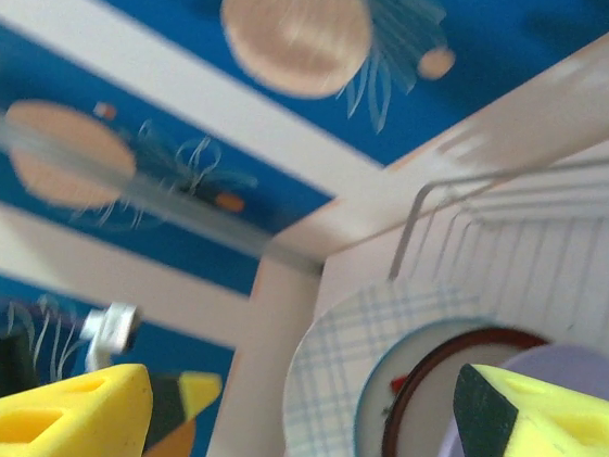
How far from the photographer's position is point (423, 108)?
0.53m

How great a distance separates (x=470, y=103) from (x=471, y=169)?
0.425 feet

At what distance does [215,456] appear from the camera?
794 millimetres

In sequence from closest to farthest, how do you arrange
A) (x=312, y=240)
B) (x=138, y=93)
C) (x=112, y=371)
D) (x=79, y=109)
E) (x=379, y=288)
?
(x=112, y=371) → (x=379, y=288) → (x=138, y=93) → (x=79, y=109) → (x=312, y=240)

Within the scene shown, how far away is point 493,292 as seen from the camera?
1.710 feet

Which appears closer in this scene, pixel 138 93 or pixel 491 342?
pixel 491 342

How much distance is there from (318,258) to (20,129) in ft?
2.14

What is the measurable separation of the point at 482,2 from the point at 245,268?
2.245 ft

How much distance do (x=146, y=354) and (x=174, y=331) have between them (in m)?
0.07

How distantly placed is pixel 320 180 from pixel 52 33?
0.43 meters

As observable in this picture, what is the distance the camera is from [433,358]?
1.095ft

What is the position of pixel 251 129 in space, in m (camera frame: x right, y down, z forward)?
(-0.080, -0.148, 0.640)

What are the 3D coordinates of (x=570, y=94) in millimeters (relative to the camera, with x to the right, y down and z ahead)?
(291, -146, 468)

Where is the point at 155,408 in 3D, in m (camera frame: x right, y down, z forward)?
(-0.116, 0.141, 0.329)

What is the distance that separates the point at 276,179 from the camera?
74.9 cm

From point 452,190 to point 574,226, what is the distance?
0.21 metres

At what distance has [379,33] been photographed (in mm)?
454

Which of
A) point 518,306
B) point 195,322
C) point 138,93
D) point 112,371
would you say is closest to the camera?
point 112,371

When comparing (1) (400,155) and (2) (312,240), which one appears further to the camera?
(2) (312,240)

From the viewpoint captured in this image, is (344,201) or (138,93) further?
(344,201)

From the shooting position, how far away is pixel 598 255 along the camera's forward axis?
0.43 m

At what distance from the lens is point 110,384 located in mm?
78

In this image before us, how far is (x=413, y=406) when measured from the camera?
0.33m
